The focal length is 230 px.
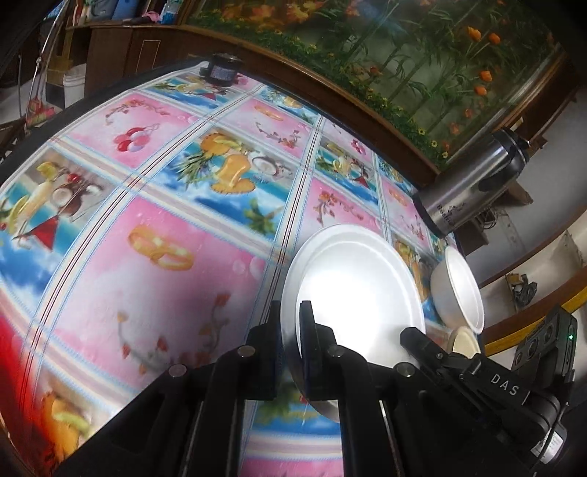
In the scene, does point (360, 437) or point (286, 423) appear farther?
point (286, 423)

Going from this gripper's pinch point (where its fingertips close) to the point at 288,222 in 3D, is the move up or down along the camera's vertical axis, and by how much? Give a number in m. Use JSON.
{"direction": "up", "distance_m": 0.059}

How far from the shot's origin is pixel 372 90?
2.881 ft

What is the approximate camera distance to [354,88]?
882 millimetres

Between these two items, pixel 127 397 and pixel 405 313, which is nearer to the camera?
pixel 127 397

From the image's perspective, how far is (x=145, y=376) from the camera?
9.7cm

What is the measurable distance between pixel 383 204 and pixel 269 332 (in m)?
0.32

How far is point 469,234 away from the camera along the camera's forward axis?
1.17 metres

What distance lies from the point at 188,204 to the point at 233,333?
0.353 feet

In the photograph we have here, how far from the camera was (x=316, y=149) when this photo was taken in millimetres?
328

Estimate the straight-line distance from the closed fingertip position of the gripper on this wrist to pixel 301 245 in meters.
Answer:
0.09

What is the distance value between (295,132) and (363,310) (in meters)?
0.29

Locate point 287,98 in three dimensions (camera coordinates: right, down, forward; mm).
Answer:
(-6, -307, 390)

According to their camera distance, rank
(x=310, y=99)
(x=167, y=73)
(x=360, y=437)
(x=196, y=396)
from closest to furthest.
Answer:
(x=360, y=437), (x=196, y=396), (x=167, y=73), (x=310, y=99)

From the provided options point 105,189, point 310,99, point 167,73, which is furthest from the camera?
point 310,99

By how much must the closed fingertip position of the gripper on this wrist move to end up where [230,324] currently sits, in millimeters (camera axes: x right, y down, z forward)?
(-40, 16, 11)

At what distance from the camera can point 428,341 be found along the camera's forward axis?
0.13m

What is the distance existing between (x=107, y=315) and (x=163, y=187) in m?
0.11

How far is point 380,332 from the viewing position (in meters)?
0.16

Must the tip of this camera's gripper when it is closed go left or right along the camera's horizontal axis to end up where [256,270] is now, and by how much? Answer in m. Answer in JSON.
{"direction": "left", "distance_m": 0.026}

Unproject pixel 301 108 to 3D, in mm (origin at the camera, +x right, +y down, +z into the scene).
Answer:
(22, -283, 396)

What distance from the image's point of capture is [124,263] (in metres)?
0.12

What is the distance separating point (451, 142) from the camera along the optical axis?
38.32 inches

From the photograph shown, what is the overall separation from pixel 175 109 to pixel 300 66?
0.91 meters

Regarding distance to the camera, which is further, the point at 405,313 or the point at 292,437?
the point at 405,313

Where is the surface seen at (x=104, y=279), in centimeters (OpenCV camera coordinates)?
(-12.1, 2.0, 10.9)

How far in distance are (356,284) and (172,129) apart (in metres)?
0.25
